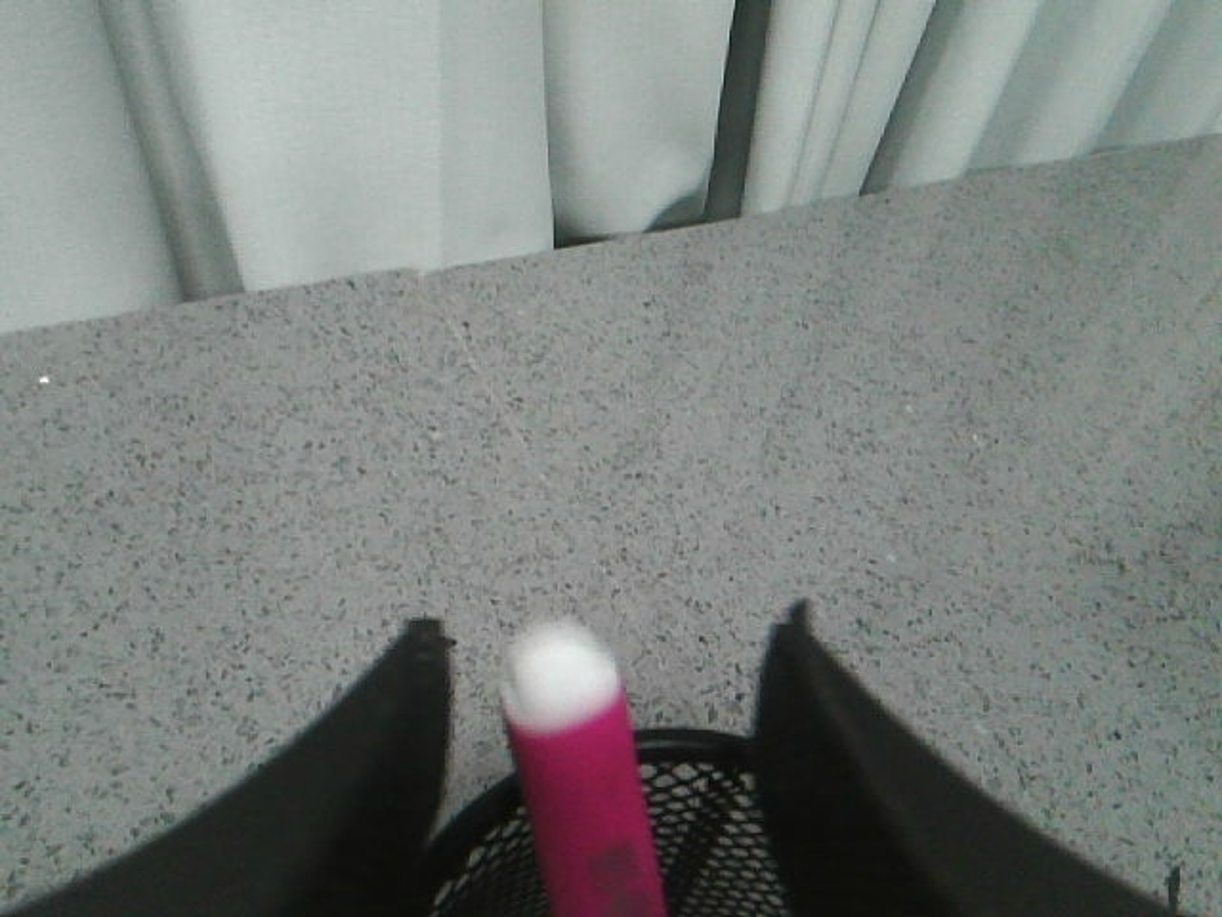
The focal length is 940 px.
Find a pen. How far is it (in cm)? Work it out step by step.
Location: (579, 774)
Edges: (521, 786), (639, 763)
Apparent size = sqrt((639 - 521)**2 + (786 - 763)**2) = 120 px
True size ~ 1.5 cm
Depth = focal length * true size / apparent size = 940 * 1.5 / 120 = 11.8 cm
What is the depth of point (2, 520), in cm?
25.6
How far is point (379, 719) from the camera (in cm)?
8.6
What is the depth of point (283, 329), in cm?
32.7
